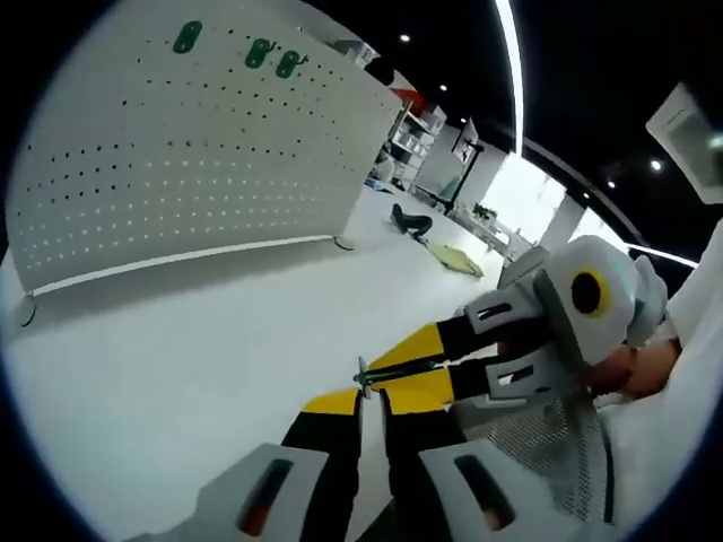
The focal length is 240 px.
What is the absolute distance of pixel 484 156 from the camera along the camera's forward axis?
15.593ft

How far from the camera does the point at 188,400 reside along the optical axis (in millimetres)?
156

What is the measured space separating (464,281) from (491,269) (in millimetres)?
463

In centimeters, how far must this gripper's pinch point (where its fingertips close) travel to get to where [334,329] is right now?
21.6

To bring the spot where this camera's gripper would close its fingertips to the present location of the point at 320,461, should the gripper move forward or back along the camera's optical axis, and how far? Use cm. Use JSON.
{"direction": "back", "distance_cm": 7.5}

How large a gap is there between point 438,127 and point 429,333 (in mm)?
5369

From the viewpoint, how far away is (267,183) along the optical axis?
1.118 feet

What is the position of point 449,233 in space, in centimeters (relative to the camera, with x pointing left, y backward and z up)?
(-46.3, -128.9, 24.6)

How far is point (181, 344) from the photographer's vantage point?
0.196m

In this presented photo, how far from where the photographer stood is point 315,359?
27.5cm

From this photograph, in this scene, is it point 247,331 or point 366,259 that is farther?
point 366,259

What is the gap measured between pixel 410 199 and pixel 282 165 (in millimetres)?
1549

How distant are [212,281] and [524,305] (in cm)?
36.5

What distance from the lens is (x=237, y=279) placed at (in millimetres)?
321

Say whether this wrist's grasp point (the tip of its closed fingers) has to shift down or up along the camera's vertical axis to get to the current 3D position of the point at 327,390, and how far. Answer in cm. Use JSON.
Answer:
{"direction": "down", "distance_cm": 7.8}

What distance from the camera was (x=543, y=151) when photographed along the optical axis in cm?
335.8

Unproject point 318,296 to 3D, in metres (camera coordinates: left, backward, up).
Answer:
(0.079, -0.377, -0.032)

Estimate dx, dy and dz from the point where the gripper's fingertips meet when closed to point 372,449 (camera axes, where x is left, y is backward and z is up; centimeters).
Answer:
(-0.8, -7.7, -13.0)

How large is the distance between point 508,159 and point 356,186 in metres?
5.835

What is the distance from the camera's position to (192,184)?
240 mm

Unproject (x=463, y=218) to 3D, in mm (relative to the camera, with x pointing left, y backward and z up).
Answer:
(-1373, -3148, 827)

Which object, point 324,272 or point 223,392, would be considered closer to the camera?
point 223,392

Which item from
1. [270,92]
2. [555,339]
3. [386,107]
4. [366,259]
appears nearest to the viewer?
[555,339]

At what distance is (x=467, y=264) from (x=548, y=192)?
5437 mm

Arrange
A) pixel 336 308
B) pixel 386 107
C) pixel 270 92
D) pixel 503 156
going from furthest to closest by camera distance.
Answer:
pixel 503 156, pixel 386 107, pixel 336 308, pixel 270 92

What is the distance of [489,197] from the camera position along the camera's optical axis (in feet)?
16.107

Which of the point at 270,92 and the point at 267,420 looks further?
the point at 270,92
